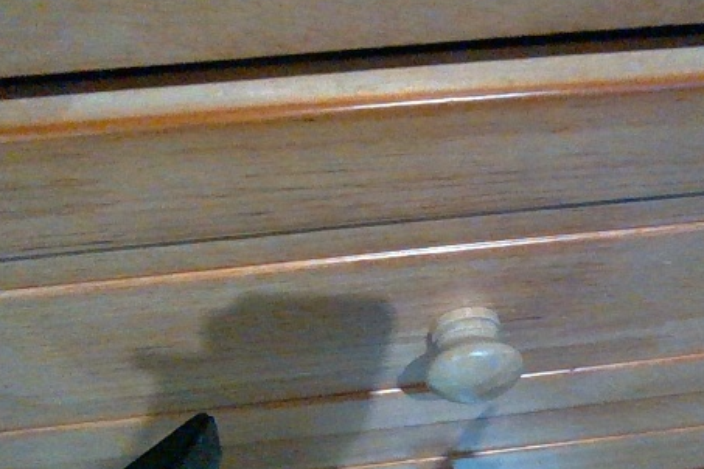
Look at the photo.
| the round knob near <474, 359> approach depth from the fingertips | 28 millimeters |
